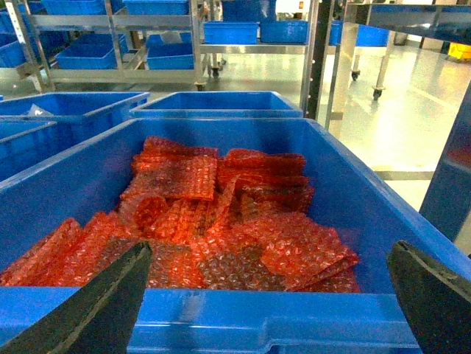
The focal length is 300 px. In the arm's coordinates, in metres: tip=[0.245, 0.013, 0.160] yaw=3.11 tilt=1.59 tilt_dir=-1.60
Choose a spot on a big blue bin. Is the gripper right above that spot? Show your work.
Big blue bin: pixel (81, 182)
Spot straight below the gripper: (262, 331)
Error right in the picture ≈ -0.213 m
Error up in the picture ≈ 0.240 m
Picture right, in the arm's axes = (cos(yaw), sin(yaw)) = (cos(3.11), sin(3.11)) = (-1.000, 0.032)
Picture up, in the arm's axes = (-sin(yaw), cos(yaw)) = (-0.032, -1.000)
Move = error right × picture right + error up × picture up = -0.213 × (-1.000, 0.032) + 0.240 × (-0.032, -1.000) = (0.205, -0.247) m
New position = tip + move = (0.245, 0.013) + (0.205, -0.247) = (0.450, -0.234) m
Distance to move = √(0.205² + (-0.247)²) = 0.321 m
Lined up (within 0.02 m)? 0.321 ≥ 0.02, so no
